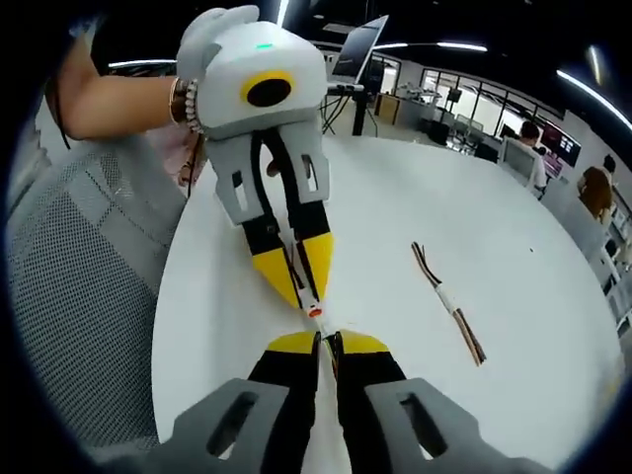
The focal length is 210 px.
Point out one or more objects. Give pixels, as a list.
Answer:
- mesh chair (70,276)
- laptop (361,49)

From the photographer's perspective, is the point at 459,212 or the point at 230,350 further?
the point at 459,212

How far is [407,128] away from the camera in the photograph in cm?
405.3

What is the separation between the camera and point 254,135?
12.3cm

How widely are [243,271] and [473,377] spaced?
9.72 inches

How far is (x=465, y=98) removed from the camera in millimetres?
3613

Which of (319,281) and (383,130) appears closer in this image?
(319,281)

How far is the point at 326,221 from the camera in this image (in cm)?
14.0

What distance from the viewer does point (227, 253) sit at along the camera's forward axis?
0.206m

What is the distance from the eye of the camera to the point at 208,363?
124 mm

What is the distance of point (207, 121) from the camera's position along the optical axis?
8.8cm

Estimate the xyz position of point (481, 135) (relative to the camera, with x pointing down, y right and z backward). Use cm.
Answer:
(-249.8, 377.0, -346.1)

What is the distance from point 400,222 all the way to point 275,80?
0.238 metres

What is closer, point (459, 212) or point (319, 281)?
point (319, 281)

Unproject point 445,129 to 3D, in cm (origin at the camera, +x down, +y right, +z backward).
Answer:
(-238.3, 263.7, -348.9)

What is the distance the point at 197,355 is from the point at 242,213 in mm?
120

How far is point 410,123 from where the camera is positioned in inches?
156.20

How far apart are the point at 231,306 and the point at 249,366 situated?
0.056m
